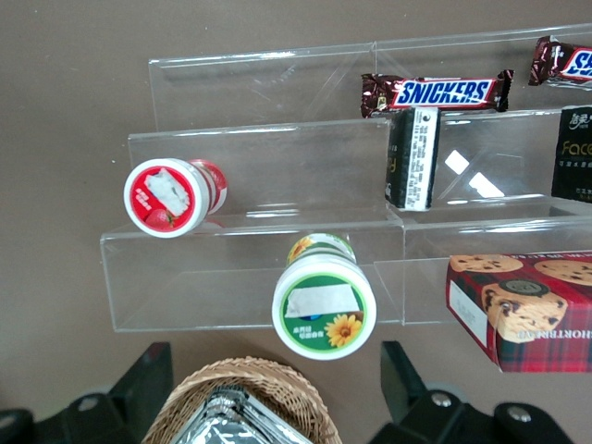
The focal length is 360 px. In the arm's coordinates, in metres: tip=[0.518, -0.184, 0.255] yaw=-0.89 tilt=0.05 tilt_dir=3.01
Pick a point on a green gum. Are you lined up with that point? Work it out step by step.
Green gum: at (323, 305)
Spot straight below the gripper: (284, 313)
Offset right in the picture: about 0.020 m
Offset up in the picture: about 0.004 m
Picture right, in the arm's axes = (cos(yaw), sin(yaw)) = (cos(-0.89), sin(-0.89)) = (0.629, -0.777)
Picture up, in the arm's axes = (-sin(yaw), cos(yaw)) = (0.777, 0.629)
Move = offset right * picture right + offset up * picture up = 0.020 * (0.629, -0.777) + 0.004 * (0.777, 0.629) = (0.016, -0.013) m
New position = tip + move = (0.518, -0.184) + (0.016, -0.013) = (0.534, -0.197) m
Distance to move = sqrt(0.016^2 + (-0.013)^2) = 0.021 m
Lined up (within 0.02 m)? 0.021 >= 0.02, so no
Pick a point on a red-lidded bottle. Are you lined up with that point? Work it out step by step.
Red-lidded bottle: at (168, 197)
Spot straight below the gripper: (284, 313)
Offset right in the picture: about -0.082 m
Offset up in the picture: about 0.056 m
Picture right, in the arm's axes = (cos(yaw), sin(yaw)) = (cos(-0.89), sin(-0.89)) = (0.629, -0.777)
Picture up, in the arm's axes = (-sin(yaw), cos(yaw)) = (0.777, 0.629)
Move = offset right * picture right + offset up * picture up = -0.082 * (0.629, -0.777) + 0.056 * (0.777, 0.629) = (-0.008, 0.099) m
New position = tip + move = (0.518, -0.184) + (-0.008, 0.099) = (0.510, -0.085) m
Distance to move = sqrt((-0.008)^2 + 0.099^2) = 0.099 m
Lined up (within 0.02 m)? 0.099 >= 0.02, so no
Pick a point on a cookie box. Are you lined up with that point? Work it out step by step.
Cookie box: at (523, 309)
Spot straight below the gripper: (284, 313)
Offset right in the picture: about 0.123 m
Offset up in the picture: about 0.002 m
Picture right, in the arm's axes = (cos(yaw), sin(yaw)) = (cos(-0.89), sin(-0.89)) = (0.629, -0.777)
Picture up, in the arm's axes = (-sin(yaw), cos(yaw)) = (0.777, 0.629)
Move = offset right * picture right + offset up * picture up = 0.123 * (0.629, -0.777) + 0.002 * (0.777, 0.629) = (0.079, -0.094) m
New position = tip + move = (0.518, -0.184) + (0.079, -0.094) = (0.597, -0.278) m
Distance to move = sqrt(0.079^2 + (-0.094)^2) = 0.123 m
Lined up (within 0.02 m)? 0.123 >= 0.02, so no
